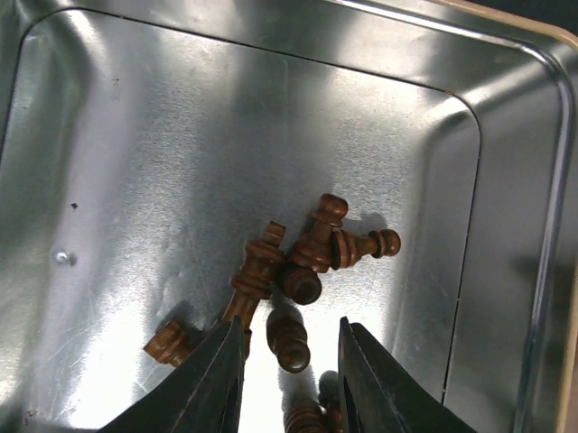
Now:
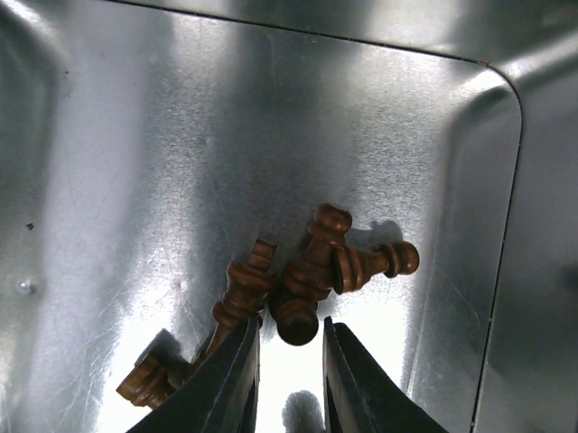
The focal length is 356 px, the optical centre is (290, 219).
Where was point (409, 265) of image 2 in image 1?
[393, 247]
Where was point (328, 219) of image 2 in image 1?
[330, 205]
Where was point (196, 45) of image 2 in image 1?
[225, 65]
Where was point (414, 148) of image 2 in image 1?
[397, 155]
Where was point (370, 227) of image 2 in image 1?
[361, 218]
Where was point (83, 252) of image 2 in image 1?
[119, 229]
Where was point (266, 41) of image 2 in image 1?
[281, 65]
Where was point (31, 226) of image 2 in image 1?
[75, 206]
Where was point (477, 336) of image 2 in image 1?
[447, 314]
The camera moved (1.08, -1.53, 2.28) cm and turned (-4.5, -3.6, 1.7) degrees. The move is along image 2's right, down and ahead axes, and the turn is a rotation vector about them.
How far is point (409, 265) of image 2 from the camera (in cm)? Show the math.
Match in image 1: (393, 247)
Lens distortion: small
With the camera's turn undone = (393, 247) rotated by (4.5, 3.6, -1.7) degrees = (418, 216)
Disparity in y = 216 - 265 = -49 px
Pixels from centre = 216 - 219 = -3 px
Depth = (focal length * move down - pixels from centre * move ahead) / disparity = (356 * (-1.53) - (-3) * 2.28) / (-49) = (-544.68 - (-6.84)) / (-49) = -537.84 / (-49) = 11.0 cm
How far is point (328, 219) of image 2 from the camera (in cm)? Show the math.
Match in image 1: (330, 205)
Lens distortion: small
With the camera's turn undone = (330, 205) rotated by (4.5, 3.6, -1.7) degrees = (352, 175)
Disparity in y = 175 - 219 = -44 px
Pixels from centre = 175 - 219 = -44 px
Depth = (focal length * move down - pixels from centre * move ahead) / disparity = (356 * (-1.53) - (-44) * 2.28) / (-44) = (-544.68 - (-100.32)) / (-44) = -444.36 / (-44) = 10.1 cm
